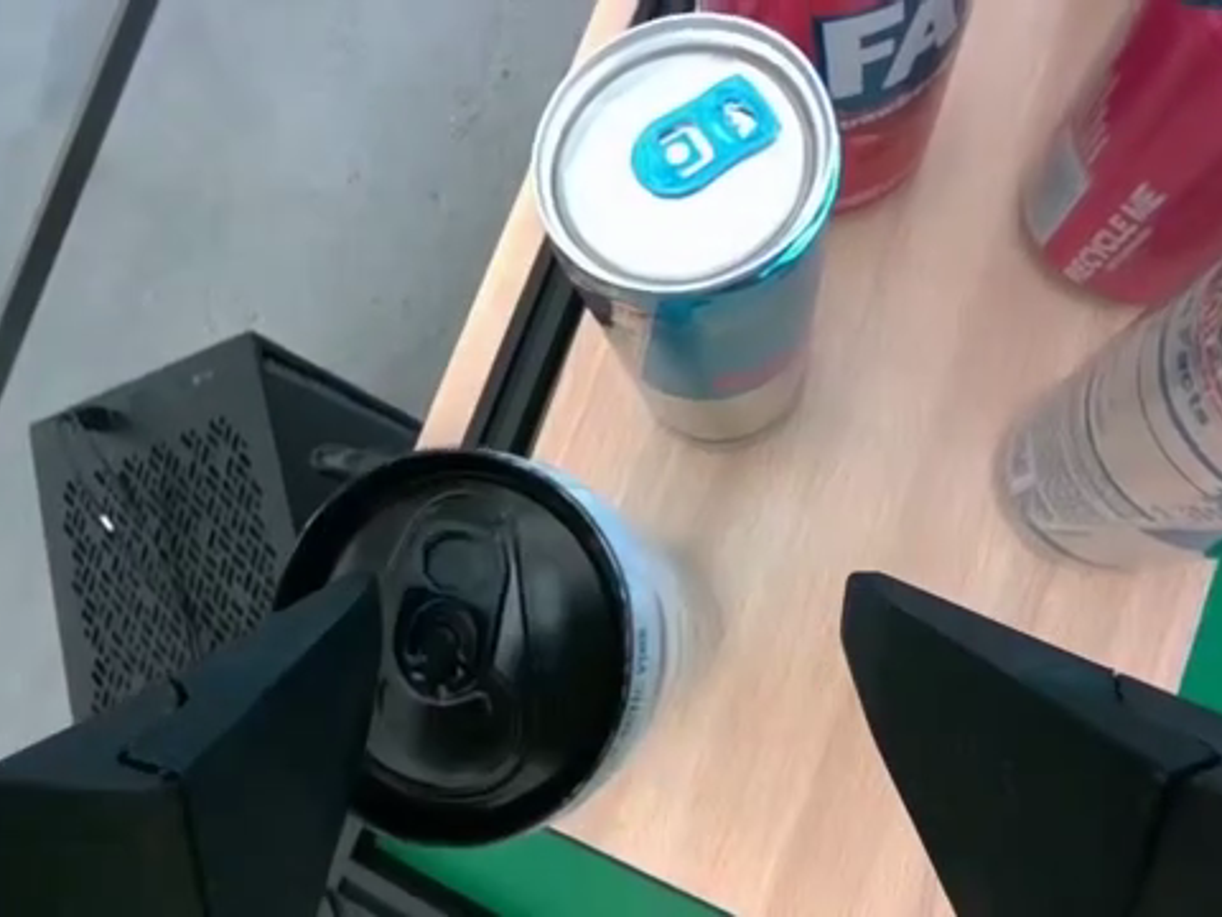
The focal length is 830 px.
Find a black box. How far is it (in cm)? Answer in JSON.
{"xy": [202, 513], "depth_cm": 67.1}
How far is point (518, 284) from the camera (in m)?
0.329
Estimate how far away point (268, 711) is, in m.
0.072
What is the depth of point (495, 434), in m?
0.317
